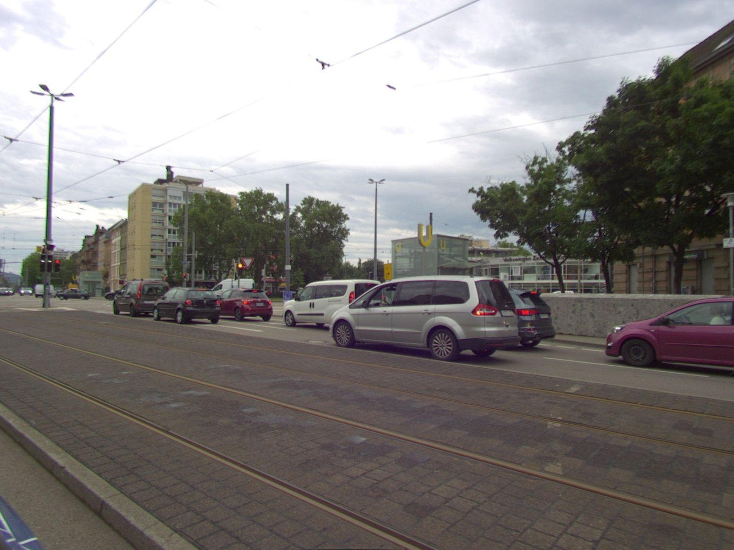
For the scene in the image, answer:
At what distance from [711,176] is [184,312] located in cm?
2124

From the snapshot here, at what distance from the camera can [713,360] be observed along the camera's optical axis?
28.4 ft

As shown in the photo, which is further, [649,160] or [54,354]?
[649,160]

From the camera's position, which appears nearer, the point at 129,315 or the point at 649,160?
the point at 129,315

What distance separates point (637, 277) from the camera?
1403 inches

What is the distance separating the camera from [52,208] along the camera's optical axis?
30127 millimetres

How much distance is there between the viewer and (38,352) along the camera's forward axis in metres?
9.23

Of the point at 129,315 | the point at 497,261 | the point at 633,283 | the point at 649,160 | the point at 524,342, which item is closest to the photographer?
the point at 524,342

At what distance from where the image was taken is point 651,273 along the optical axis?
33.7 meters

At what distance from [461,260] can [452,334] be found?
17052mm

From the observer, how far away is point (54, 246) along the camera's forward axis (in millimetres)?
29502

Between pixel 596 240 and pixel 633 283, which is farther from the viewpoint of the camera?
pixel 633 283

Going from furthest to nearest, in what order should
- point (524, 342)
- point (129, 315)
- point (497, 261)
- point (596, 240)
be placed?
point (497, 261), point (596, 240), point (129, 315), point (524, 342)

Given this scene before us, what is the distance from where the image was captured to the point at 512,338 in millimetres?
8735

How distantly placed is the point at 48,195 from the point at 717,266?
42.7m

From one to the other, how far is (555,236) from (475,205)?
6827 mm

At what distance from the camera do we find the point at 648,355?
936 cm

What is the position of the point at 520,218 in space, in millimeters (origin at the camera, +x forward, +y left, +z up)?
(33437, -11128, 3942)

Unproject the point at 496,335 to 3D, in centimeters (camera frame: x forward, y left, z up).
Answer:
(857, -240, -109)

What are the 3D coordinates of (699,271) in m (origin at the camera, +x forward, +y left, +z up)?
(29.89, -21.28, 0.25)

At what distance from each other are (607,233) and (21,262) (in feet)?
293

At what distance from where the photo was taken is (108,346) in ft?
34.7

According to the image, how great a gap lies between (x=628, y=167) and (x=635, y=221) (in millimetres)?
2925
